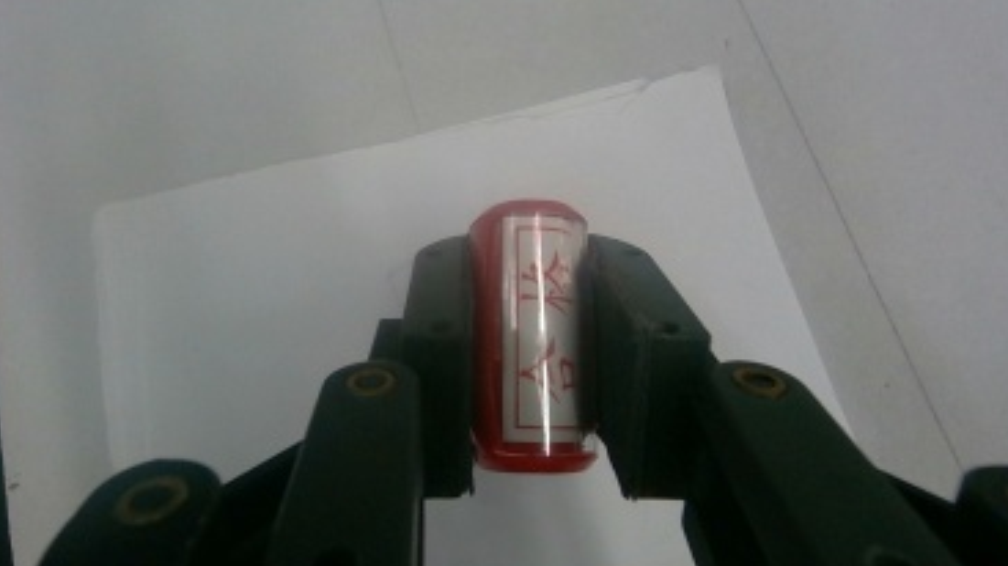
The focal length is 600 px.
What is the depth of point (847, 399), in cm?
13.1
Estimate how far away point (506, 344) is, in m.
0.094
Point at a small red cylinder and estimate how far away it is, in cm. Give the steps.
Position in the image: (528, 234)
Edges: (530, 201), (534, 470)
Size in the image = sqrt((534 - 530)^2 + (470 - 201)^2) = 269 px
Physical size ≈ 4.5 cm
Depth = focal length * physical size / size in the image = 600 * 4.5 / 269 = 10.0 cm
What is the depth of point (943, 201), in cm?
14.3
